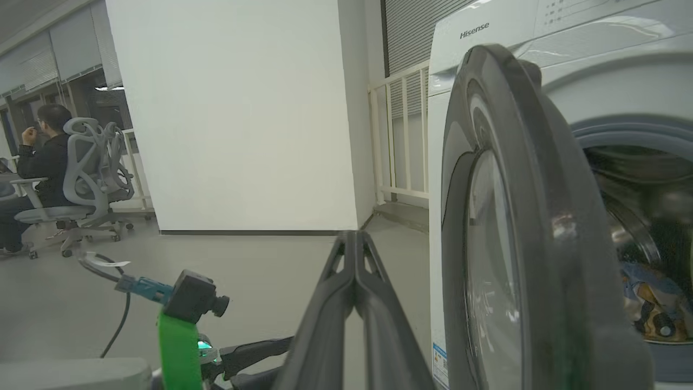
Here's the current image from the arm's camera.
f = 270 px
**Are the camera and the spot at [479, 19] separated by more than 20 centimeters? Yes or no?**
yes

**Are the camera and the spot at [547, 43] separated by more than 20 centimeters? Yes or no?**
yes

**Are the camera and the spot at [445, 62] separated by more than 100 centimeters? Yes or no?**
no

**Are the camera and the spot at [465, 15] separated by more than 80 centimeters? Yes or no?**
no

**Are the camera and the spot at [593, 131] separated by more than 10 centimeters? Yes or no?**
yes

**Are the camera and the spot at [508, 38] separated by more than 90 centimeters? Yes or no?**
no

